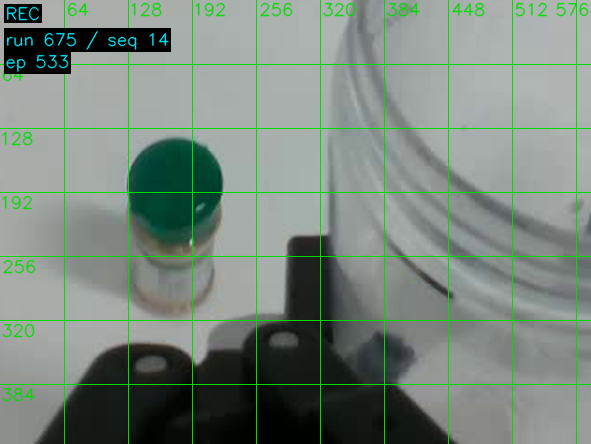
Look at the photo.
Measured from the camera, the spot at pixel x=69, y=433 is 12.6 centimetres away.
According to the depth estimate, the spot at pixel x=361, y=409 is 12.0 centimetres from the camera.
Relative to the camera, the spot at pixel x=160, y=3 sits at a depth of 57.9 centimetres.
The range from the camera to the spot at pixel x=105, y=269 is 51.4 centimetres.
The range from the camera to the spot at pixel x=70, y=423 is 12.8 centimetres.
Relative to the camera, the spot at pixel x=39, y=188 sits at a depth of 52.8 centimetres.
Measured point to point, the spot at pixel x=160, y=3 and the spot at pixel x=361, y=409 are 48.5 centimetres apart.
